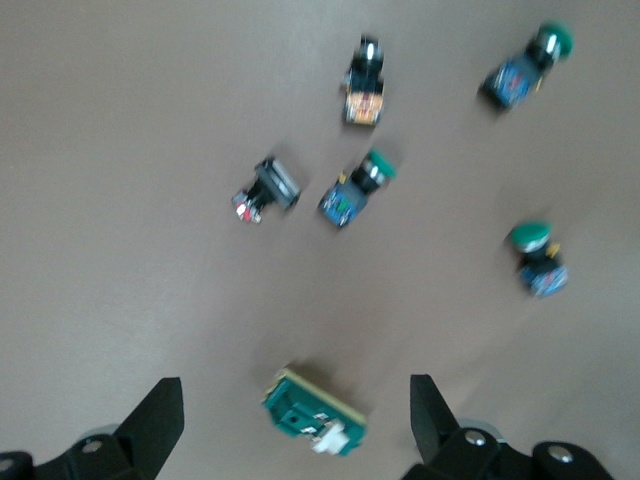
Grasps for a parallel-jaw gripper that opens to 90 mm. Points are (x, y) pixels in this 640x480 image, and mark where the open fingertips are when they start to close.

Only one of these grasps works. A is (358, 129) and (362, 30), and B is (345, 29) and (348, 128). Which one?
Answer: A

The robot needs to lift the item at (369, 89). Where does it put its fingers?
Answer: [[331, 83], [390, 82]]

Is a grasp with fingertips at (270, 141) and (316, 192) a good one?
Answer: No

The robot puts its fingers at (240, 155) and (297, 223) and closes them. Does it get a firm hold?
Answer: Yes

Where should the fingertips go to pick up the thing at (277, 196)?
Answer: [[245, 173], [286, 220]]

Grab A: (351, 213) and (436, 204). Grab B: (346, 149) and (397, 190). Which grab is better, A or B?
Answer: B

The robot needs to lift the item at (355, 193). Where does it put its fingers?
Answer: [[332, 167], [373, 205]]

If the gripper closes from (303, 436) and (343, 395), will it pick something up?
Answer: Yes

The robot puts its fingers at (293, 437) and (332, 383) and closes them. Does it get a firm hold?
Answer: Yes

